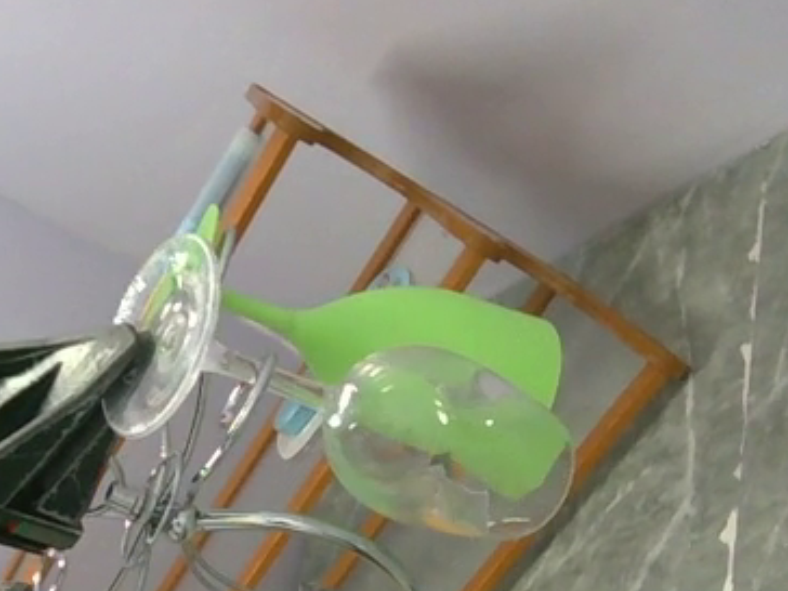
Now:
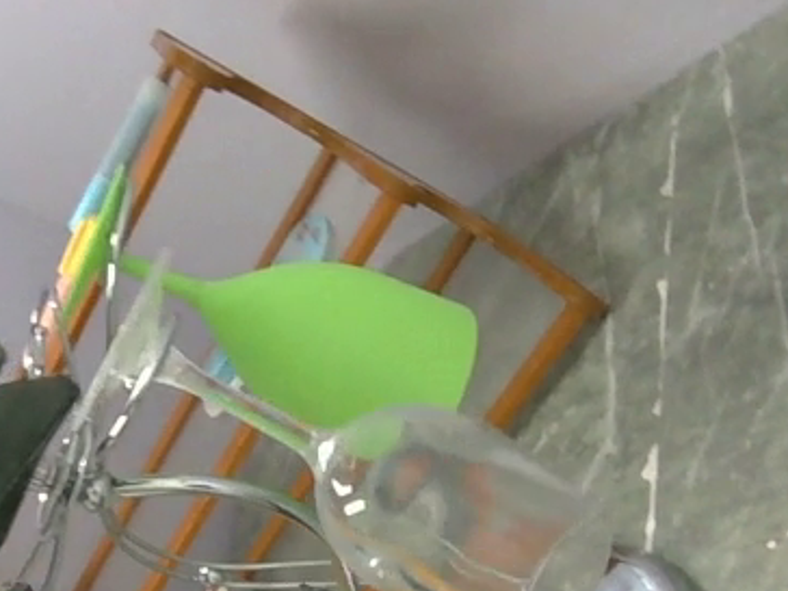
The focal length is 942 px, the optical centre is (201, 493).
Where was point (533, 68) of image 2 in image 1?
[621, 131]
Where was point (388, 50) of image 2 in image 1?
[476, 110]
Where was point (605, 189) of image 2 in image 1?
[689, 251]
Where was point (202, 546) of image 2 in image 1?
[272, 581]
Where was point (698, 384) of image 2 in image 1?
[781, 449]
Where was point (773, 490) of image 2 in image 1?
out of view
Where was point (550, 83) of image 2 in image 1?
[638, 146]
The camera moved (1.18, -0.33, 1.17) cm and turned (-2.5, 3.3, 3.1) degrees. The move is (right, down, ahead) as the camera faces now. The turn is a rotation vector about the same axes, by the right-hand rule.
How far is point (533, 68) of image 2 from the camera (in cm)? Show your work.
In image 1: (621, 131)
Lens distortion: small
Without the rotation = (621, 131) rotated by (2.5, -3.3, -3.1) degrees = (544, 71)
Disparity in x = 544 - 533 = 11 px
Pixels from centre = 544 - 201 = 343 px
Depth = (focal length * move right - pixels from centre * move ahead) / disparity = (942 * 1.18 - 343 * 1.17) / 11 = (1111.56 - 401.31) / 11 = 710.25 / 11 = 64.6 cm
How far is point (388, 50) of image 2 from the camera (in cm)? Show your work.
In image 1: (476, 110)
Lens distortion: small
Without the rotation = (476, 110) rotated by (2.5, -3.3, -3.1) degrees = (401, 54)
Disparity in x = 401 - 388 = 13 px
Pixels from centre = 401 - 201 = 200 px
Depth = (focal length * move right - pixels from centre * move ahead) / disparity = (942 * 1.18 - 200 * 1.17) / 13 = (1111.56 - 234) / 13 = 877.56 / 13 = 67.5 cm
